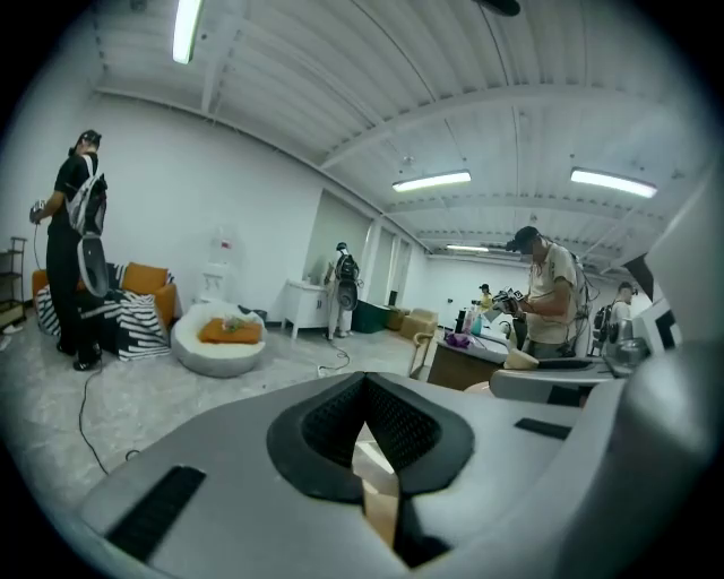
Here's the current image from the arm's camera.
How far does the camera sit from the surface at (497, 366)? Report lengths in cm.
63.4
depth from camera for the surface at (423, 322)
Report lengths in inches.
134.8
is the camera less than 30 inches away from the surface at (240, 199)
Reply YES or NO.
NO.
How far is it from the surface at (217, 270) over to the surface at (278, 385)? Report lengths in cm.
142.0
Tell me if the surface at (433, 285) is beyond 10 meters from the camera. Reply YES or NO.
NO.
